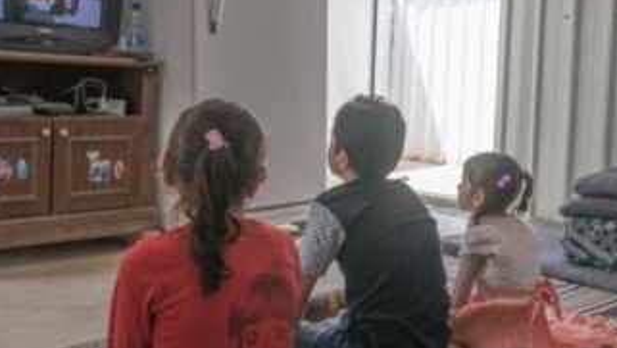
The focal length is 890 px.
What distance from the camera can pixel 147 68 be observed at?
380 cm

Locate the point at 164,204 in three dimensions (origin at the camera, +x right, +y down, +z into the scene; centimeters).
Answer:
(-63, 14, 390)

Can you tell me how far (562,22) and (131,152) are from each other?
233 centimetres

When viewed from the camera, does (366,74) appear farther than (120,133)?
Yes

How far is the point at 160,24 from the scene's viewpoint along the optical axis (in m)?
4.00

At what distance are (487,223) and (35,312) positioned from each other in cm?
146

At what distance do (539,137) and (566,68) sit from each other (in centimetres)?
39

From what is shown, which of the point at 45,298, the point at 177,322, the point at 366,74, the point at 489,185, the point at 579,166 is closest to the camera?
the point at 177,322

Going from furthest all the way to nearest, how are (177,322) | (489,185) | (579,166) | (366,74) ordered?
(366,74), (579,166), (489,185), (177,322)

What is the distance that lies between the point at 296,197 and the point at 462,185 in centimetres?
195

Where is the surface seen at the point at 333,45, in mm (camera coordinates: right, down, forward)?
(148, -772, 5346)

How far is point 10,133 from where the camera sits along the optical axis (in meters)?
3.36

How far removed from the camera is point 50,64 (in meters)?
3.86

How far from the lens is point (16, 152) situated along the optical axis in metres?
3.39

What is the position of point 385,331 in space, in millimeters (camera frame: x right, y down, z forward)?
(175, 360, 2039)

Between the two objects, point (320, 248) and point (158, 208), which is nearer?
point (320, 248)

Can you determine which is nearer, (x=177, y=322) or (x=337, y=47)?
(x=177, y=322)

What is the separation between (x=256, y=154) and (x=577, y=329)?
151cm

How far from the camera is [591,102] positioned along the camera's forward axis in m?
4.54

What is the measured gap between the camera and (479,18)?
739cm

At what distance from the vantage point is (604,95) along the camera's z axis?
446 centimetres

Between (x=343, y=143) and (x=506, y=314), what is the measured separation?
0.83 m

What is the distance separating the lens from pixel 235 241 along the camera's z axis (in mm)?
1370
